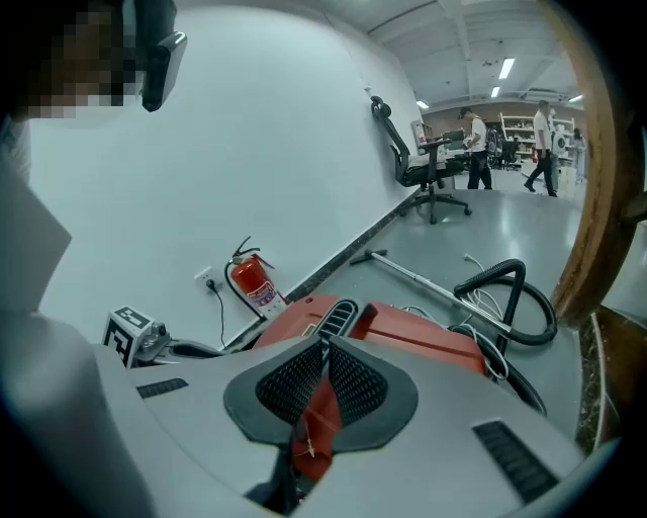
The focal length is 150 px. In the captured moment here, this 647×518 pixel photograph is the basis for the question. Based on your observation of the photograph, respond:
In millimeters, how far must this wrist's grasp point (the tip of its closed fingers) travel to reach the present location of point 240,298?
645

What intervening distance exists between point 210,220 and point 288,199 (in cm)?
37.7

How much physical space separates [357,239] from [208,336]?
1.077 m

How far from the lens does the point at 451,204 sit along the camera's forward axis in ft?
4.163

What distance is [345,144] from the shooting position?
0.907 meters

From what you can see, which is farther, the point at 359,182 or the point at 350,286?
the point at 359,182

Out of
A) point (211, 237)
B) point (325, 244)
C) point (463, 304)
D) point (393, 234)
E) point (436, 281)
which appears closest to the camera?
point (463, 304)

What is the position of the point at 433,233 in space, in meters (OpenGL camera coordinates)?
(0.784, 0.184, -0.988)

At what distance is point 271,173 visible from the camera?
654 mm

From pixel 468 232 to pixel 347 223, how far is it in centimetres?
88.2

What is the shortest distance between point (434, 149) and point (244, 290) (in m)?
1.442

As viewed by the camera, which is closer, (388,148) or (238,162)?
(238,162)

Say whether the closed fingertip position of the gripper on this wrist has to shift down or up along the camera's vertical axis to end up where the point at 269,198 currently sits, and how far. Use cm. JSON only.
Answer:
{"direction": "up", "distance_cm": 33.5}

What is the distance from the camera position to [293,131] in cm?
66.9

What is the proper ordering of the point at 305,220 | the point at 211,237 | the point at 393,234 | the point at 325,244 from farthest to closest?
the point at 393,234 > the point at 325,244 > the point at 305,220 > the point at 211,237

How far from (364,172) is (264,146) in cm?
76.4

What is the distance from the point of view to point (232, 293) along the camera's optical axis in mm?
616

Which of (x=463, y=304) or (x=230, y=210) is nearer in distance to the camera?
(x=463, y=304)

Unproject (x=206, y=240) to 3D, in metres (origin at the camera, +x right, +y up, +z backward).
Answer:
(-0.493, 0.073, -0.528)

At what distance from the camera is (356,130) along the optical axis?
3.119ft

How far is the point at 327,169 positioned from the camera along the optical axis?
0.850 meters

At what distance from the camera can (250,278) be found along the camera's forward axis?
0.556 meters

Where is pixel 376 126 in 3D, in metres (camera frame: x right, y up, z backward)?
(0.450, 1.192, -1.097)

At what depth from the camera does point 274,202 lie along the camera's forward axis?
0.692 metres

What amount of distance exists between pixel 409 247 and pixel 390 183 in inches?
29.87

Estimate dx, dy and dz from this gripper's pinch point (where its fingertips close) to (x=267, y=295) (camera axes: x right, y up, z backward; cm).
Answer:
(-24.0, -10.4, -49.1)

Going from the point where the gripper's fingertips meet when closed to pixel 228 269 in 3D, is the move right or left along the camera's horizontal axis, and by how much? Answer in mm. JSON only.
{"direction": "left", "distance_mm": 392}
